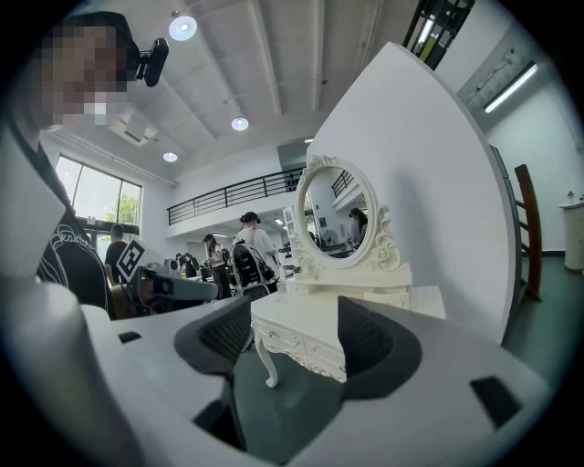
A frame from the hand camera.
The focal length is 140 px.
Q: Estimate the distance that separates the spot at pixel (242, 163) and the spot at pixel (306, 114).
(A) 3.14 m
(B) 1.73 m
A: A
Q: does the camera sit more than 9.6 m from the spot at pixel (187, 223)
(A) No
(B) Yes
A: A
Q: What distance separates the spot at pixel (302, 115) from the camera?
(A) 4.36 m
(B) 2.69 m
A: A
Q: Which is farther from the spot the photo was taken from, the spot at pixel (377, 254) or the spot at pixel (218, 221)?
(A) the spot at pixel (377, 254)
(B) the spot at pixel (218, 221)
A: B
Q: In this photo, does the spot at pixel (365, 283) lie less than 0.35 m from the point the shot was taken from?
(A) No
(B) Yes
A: A
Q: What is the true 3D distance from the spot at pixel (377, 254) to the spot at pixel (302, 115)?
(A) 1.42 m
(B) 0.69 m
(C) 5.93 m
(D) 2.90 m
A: C
